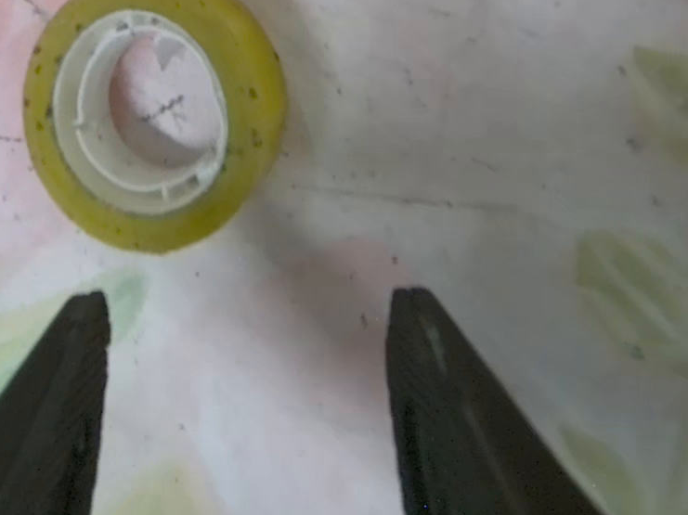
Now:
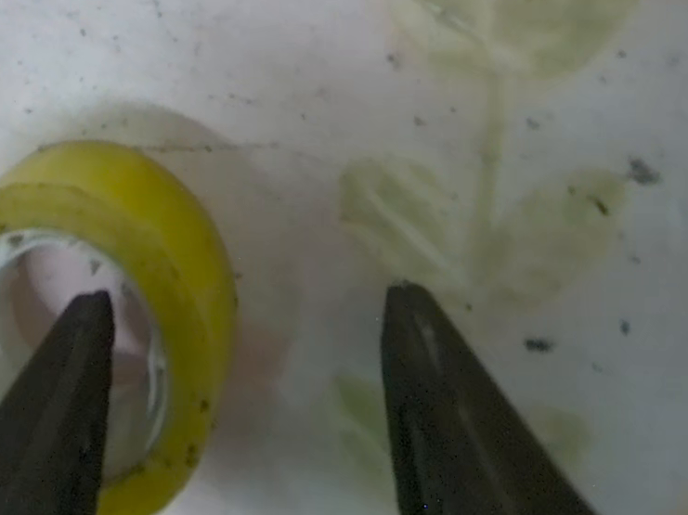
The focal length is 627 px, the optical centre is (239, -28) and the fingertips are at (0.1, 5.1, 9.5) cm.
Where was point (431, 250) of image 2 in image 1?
[663, 321]
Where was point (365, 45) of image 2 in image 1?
[605, 126]
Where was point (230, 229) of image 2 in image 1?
[468, 279]
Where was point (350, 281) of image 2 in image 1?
[581, 340]
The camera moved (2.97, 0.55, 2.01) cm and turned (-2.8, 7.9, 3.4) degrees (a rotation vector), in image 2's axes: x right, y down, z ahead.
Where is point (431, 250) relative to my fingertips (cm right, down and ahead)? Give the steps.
In image 1: (663, 321)
Lens distortion: small
Corrected for the turn = (663, 321) rotated by (2.8, -7.9, -3.4) degrees = (556, 236)
Parallax in x = 556 - 431 = 125 px
Pixels from centre = 556 - 239 = 317 px
Depth = (focal length · move right - pixels from centre · move ahead) / parallax = (627 · 2.97 - 317 · 2.01) / 125 = (1862.19 - 637.17) / 125 = 1225.02 / 125 = 9.8 cm
Right of the camera ≈ 3.0 cm
Down from the camera ≈ 4.0 cm
Offset = (right, down, depth) - fingertips = (3.0, 4.0, 9.8) - (0.1, 5.1, 9.5) = (2.9, -1.1, 0.3) cm
Between the fingers? maybe
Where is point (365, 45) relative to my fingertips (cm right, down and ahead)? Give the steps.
In image 1: (605, 126)
Lens distortion: small
Corrected for the turn = (605, 126) rotated by (2.8, -7.9, -3.4) degrees = (501, 67)
Parallax in x = 501 - 365 = 136 px
Pixels from centre = 501 - 239 = 262 px
Depth = (focal length · move right - pixels from centre · move ahead) / parallax = (627 · 2.97 - 262 · 2.01) / 136 = (1862.19 - 526.62) / 136 = 1335.57 / 136 = 9.8 cm
Right of the camera = (x - centre x) · depth / focal length = (365 - 239) · 9.8 / 627 = 2.0 cm
Down from the camera = (y - centre y) · depth / focal length = (45 - (-28)) · 9.8 / 627 = 1.1 cm
Offset = (right, down, depth) - fingertips = (2.0, 1.1, 9.8) - (0.1, 5.1, 9.5) = (1.9, -4.0, 0.3) cm
Between the fingers? no
